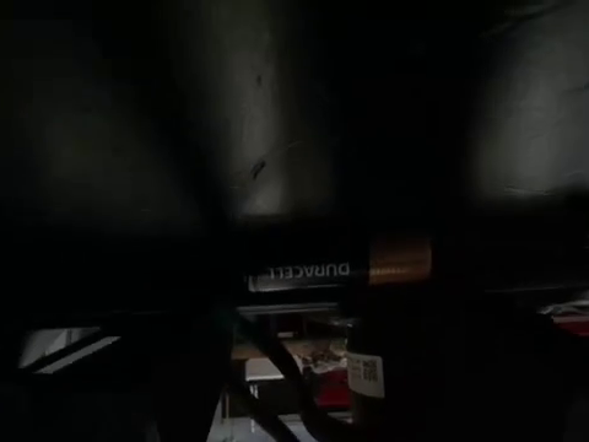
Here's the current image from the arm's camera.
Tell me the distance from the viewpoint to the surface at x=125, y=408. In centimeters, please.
5.4 centimetres
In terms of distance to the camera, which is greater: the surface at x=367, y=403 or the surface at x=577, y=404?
The surface at x=367, y=403
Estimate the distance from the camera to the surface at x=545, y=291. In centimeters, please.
10.8 centimetres
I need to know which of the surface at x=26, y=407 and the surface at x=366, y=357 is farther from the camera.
The surface at x=366, y=357
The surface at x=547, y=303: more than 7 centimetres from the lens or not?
Yep
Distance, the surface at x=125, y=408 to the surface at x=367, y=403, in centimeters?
8.7 centimetres
